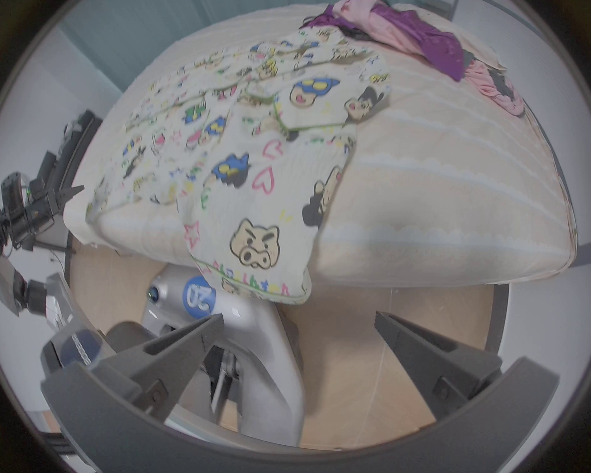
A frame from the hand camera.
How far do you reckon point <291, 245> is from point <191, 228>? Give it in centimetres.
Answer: The distance is about 10.7 cm.
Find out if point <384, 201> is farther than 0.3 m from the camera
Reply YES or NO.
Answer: NO
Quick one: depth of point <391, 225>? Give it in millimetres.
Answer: It's about 133 mm away.
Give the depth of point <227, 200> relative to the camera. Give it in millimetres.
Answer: About 140 mm from the camera.
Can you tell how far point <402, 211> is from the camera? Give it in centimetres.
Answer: Looks like 13.2 cm.
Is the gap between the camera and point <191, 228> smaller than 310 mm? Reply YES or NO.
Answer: YES
